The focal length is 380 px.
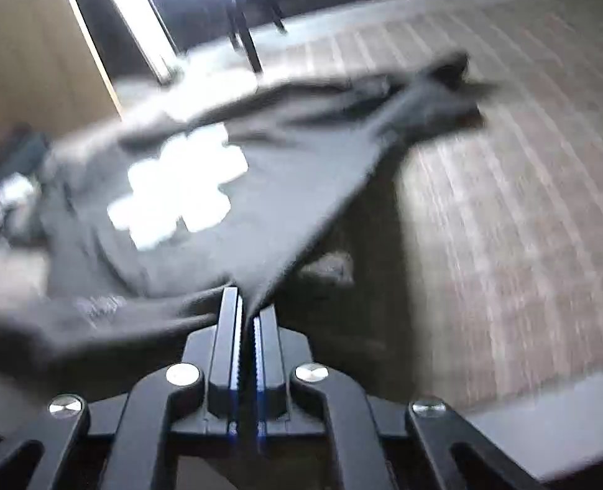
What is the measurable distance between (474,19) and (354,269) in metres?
0.54

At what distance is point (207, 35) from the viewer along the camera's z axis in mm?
728

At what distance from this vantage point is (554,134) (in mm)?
347

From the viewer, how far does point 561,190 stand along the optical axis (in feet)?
1.00

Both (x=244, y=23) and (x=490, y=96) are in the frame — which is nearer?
(x=490, y=96)

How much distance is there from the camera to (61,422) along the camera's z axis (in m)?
0.06

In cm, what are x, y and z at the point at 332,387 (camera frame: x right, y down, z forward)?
(0.8, 3.1, 8.0)

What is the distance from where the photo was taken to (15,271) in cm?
45.9

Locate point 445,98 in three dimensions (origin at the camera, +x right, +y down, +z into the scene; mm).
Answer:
(174, -164, 402)

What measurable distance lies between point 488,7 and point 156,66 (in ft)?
2.29

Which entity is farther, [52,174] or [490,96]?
[52,174]

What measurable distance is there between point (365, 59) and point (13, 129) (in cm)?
71.2

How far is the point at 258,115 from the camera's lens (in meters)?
0.51

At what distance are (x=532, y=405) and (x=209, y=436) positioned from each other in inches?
9.54

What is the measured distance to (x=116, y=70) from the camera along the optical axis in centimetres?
73.4

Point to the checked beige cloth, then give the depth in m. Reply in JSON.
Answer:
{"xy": [557, 170], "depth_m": 0.321}

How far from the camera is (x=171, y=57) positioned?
2.337ft

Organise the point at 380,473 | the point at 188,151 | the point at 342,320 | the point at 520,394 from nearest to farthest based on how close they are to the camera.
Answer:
the point at 380,473
the point at 520,394
the point at 342,320
the point at 188,151
